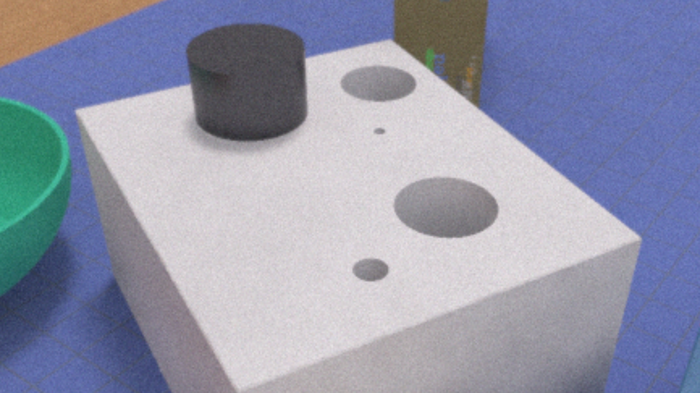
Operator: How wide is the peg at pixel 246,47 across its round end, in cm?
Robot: 3.8 cm
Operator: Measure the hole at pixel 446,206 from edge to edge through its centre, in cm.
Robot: 3.1 cm
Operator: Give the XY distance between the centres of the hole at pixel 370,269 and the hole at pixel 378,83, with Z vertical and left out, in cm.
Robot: 10.6 cm
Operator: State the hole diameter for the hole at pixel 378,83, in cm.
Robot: 2.7 cm
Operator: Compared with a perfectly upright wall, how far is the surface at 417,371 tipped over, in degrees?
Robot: 0°
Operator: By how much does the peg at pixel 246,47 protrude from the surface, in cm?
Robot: 2.4 cm
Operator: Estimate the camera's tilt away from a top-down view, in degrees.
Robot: 55°
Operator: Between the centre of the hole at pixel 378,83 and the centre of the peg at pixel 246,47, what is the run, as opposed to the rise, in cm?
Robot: 4.8 cm
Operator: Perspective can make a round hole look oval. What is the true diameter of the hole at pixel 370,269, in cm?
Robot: 1.0 cm
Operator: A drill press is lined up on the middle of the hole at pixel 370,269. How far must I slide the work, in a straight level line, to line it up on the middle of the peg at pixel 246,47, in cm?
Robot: 9.3 cm
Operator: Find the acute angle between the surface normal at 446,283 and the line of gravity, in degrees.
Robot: 0°
